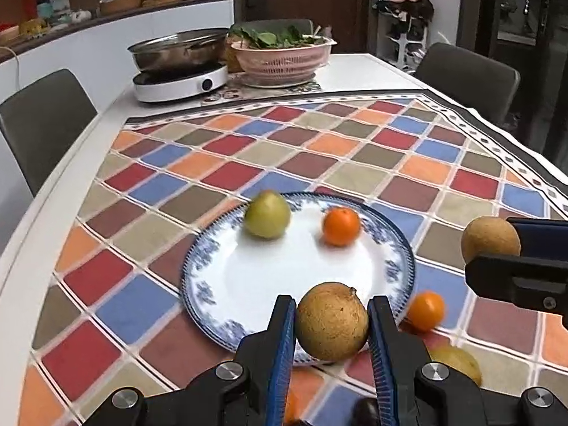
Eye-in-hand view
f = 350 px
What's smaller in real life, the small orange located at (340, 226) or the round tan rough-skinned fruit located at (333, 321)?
The round tan rough-skinned fruit.
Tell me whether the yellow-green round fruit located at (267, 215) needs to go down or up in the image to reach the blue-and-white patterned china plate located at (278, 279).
Down.
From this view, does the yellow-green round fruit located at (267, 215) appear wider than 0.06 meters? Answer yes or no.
No.
